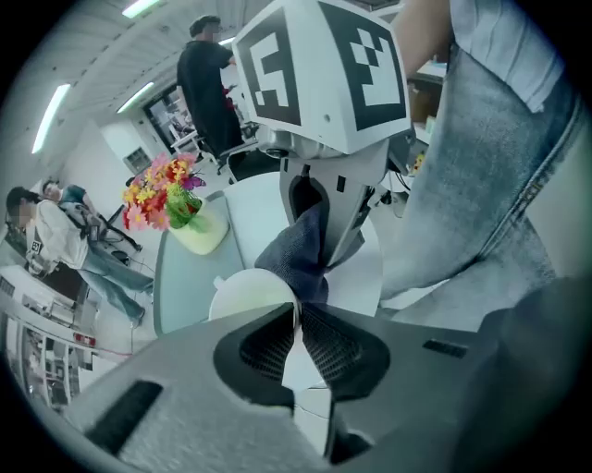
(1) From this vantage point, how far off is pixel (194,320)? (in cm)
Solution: 18.7 centimeters.
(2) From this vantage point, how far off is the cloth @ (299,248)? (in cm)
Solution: 11.7 centimeters.
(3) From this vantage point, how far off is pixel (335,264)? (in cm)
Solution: 14.4 centimeters.
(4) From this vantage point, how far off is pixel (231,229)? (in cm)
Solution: 26.9 centimeters.
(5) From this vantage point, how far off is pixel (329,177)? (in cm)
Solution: 9.2 centimeters.
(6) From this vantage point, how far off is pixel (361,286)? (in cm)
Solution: 17.4 centimeters.
